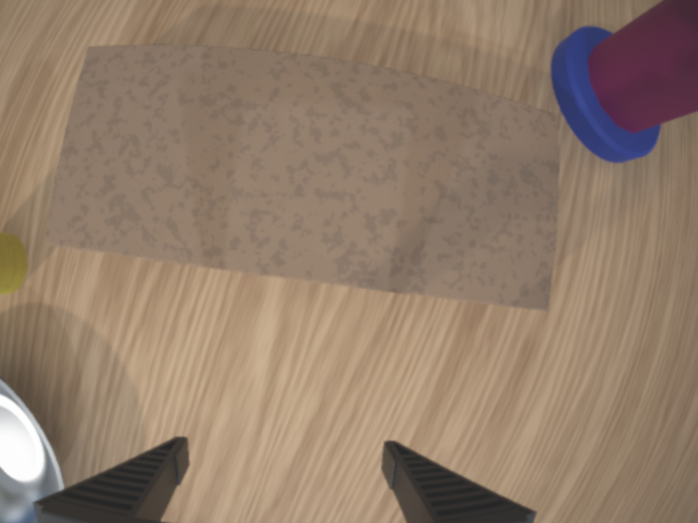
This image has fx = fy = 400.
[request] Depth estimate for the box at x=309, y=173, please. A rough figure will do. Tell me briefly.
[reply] Depth: 153 millimeters.
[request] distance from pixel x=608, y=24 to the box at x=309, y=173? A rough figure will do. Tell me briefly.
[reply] Straight line: 266 millimeters.
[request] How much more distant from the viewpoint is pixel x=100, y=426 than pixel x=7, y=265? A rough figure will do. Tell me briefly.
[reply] Just about 26 millimeters.
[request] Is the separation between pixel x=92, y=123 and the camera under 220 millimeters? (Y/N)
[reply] Y.
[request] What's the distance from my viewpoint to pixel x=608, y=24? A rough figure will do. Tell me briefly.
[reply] Approximately 222 millimeters.
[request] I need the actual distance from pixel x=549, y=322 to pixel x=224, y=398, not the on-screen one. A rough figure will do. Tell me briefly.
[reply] About 181 millimeters.
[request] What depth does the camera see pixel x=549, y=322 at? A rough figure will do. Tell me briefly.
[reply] The camera is 209 millimeters from pixel x=549, y=322.
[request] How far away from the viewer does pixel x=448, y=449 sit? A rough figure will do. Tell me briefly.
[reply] 200 millimeters or so.
